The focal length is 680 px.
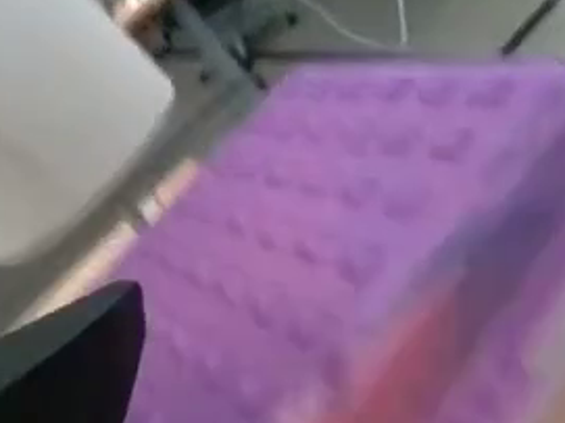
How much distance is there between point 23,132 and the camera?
13.68 inches

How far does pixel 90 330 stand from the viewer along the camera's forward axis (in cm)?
9.0

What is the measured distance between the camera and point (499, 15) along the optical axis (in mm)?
2112

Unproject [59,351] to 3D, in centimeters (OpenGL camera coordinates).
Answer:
(-2.6, -1.7, -8.2)

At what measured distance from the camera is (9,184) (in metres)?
0.357

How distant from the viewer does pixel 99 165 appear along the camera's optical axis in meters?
0.365

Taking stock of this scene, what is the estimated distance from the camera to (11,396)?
0.073m

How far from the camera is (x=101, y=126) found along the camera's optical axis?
1.199ft

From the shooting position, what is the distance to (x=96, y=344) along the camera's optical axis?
0.300 feet

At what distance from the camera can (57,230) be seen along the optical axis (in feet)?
1.225

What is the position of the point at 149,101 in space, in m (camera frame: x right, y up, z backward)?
(-0.075, 0.063, -0.384)

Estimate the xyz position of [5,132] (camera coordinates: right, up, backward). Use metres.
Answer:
(-0.138, 0.040, -0.345)
